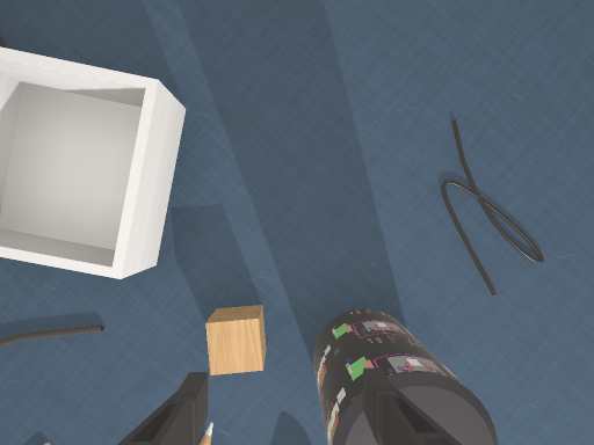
Query: I want the one farther from the camera, point (461, 272) or the cube located at (236, 340).
Result: point (461, 272)
Query: Estimate the distance from the camera to the can located at (404, 367).
Result: 15.5 centimetres
Query: So how far away from us is point (11, 387) in this picture?
Result: 25.0 centimetres
